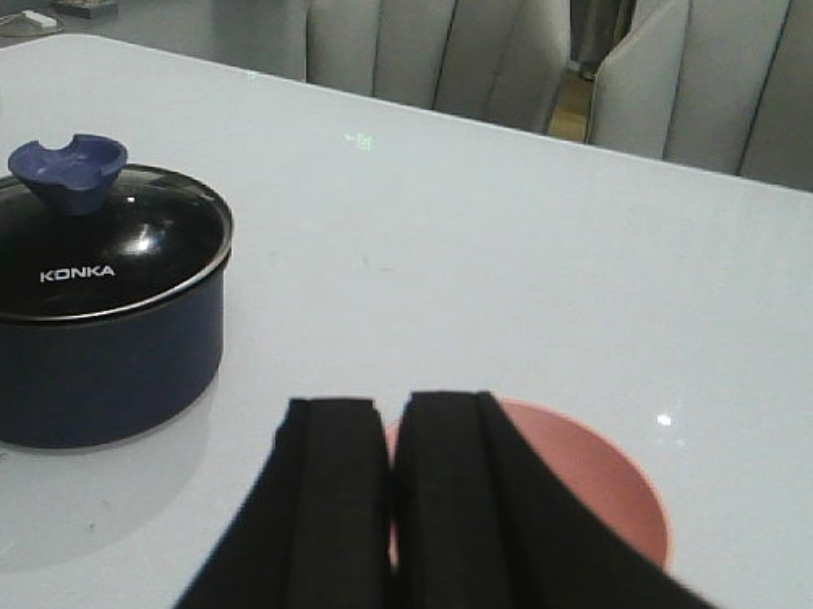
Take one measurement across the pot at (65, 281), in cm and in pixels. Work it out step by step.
Physical size ~ 17.0 cm
Edges: (3, 441), (120, 146)
Size in pixels = sqrt((120 - 3)**2 + (441 - 146)**2) = 317 px
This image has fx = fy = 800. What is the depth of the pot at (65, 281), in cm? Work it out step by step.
Distance from the camera = focal length * physical size / size in pixels = 800 * 17.0 / 317 = 42.9 cm
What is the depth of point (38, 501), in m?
0.403
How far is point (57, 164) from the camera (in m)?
0.435
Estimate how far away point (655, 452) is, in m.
0.473
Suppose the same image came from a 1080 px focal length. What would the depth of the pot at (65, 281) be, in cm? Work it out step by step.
Distance from the camera = focal length * physical size / size in pixels = 1080 * 17.0 / 317 = 57.9 cm
